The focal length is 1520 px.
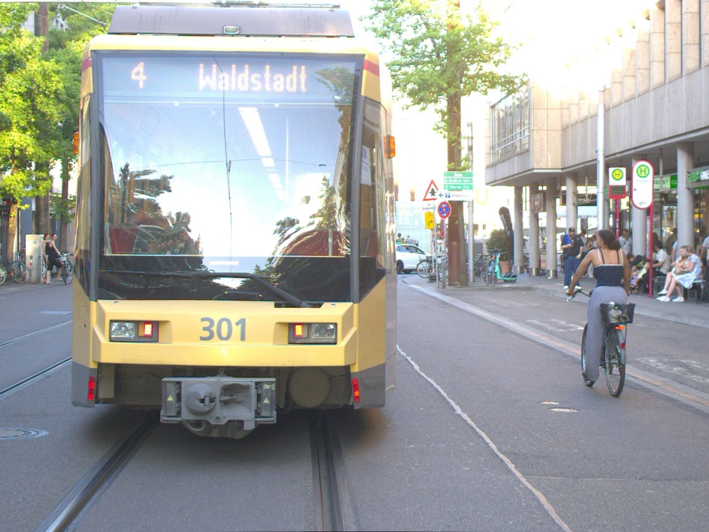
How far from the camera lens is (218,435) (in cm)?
1008

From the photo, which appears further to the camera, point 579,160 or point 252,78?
point 579,160

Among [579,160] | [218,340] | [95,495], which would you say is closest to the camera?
[95,495]

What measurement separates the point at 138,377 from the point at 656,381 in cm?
886

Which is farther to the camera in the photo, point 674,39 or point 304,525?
point 674,39

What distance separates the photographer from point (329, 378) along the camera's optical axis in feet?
35.6

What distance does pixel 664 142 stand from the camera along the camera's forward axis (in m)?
39.5

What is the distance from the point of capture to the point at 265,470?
10.1 meters

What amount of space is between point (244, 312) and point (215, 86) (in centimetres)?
171

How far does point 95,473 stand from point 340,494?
5.73 ft

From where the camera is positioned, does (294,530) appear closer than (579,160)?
Yes

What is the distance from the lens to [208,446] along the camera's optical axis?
10.1 metres

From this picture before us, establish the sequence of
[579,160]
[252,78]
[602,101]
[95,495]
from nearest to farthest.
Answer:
1. [95,495]
2. [252,78]
3. [602,101]
4. [579,160]

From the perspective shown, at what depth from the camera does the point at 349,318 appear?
10.1 metres

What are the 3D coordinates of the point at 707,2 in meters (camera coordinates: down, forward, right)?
(-6.12, 35.63, 8.28)

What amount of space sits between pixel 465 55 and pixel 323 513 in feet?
140

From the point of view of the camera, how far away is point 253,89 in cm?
1067

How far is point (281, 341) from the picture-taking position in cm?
996

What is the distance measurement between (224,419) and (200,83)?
248 cm

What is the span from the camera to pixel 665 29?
3905cm

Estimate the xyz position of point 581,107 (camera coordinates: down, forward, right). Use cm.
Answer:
(-546, 5274, 788)

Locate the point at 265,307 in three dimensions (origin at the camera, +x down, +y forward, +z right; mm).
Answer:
(278, 10168, -598)

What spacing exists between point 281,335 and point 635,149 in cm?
3422
